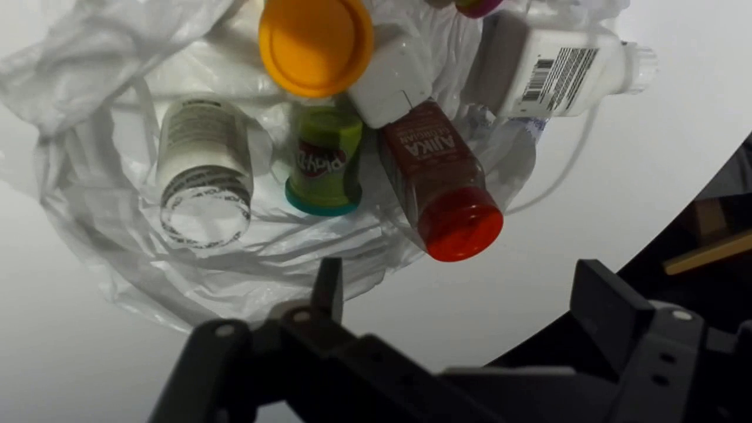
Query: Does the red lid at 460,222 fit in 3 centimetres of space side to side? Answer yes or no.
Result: no
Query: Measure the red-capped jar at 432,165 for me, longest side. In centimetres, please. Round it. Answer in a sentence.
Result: It measures roughly 9 centimetres.
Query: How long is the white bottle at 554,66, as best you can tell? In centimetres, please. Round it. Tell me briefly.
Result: Roughly 12 centimetres at its longest.
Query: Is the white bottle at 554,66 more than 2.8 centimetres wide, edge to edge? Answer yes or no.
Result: yes
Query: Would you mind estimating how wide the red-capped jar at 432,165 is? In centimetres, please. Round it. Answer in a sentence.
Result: I'd say 5 centimetres.
